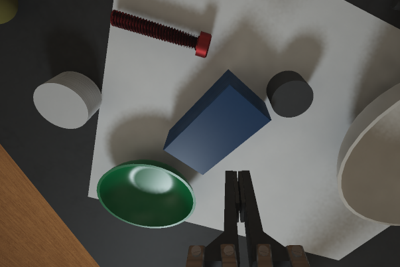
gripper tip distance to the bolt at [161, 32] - 122 mm.
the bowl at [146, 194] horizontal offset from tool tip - 102 mm to the left.
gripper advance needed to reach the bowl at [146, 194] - 77 mm.
